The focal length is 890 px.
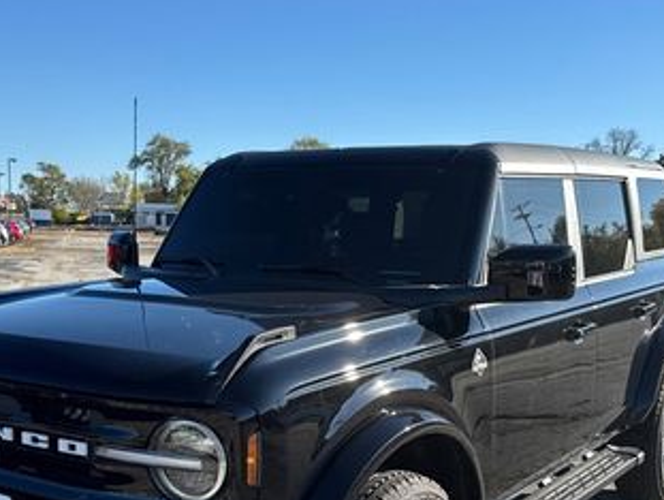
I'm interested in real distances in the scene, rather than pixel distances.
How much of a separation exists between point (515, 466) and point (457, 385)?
27.5 inches

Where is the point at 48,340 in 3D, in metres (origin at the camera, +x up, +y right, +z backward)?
(-0.27, -0.84, -2.60)

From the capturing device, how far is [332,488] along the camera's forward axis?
2.45m

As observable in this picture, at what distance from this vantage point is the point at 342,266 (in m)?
3.73

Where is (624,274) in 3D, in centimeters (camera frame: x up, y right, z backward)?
(-14, 153, -478)

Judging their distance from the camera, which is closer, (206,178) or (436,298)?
(436,298)

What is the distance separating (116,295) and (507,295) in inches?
57.3

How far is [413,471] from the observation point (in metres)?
3.03

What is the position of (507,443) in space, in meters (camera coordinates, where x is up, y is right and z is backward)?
(-0.76, 0.69, -3.48)

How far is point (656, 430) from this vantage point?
495cm

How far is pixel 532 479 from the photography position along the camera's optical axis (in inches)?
150

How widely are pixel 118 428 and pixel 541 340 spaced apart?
1991mm

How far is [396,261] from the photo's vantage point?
3.64 m

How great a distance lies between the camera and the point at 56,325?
2822mm

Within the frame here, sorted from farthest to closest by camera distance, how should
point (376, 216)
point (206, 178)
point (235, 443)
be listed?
point (206, 178) > point (376, 216) > point (235, 443)

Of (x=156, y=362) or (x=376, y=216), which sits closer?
(x=156, y=362)

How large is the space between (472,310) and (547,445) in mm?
941

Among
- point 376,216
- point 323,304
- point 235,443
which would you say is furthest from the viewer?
point 376,216

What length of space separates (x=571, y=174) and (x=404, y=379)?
6.41ft

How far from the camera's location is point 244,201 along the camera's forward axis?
13.9 feet

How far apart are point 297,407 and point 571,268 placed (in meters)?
1.27

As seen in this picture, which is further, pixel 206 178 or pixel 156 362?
pixel 206 178

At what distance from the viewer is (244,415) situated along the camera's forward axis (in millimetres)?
2263
